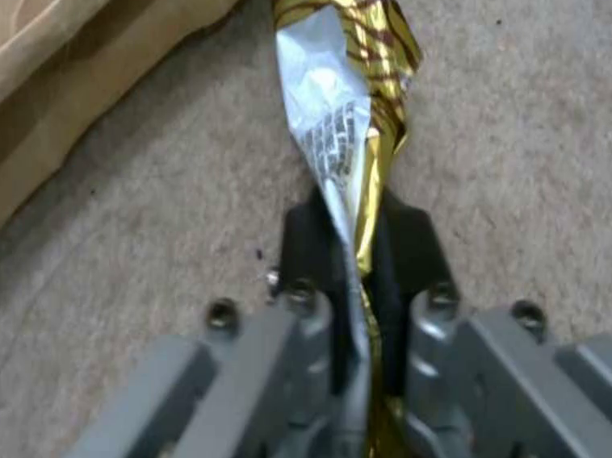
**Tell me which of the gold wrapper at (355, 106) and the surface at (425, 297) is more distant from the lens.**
the gold wrapper at (355, 106)

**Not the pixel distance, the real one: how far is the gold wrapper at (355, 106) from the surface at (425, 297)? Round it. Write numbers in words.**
five centimetres

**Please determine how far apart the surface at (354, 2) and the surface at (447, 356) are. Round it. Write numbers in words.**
nine centimetres

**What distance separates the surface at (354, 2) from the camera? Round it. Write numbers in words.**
thirteen centimetres

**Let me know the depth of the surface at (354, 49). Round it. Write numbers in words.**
thirteen centimetres

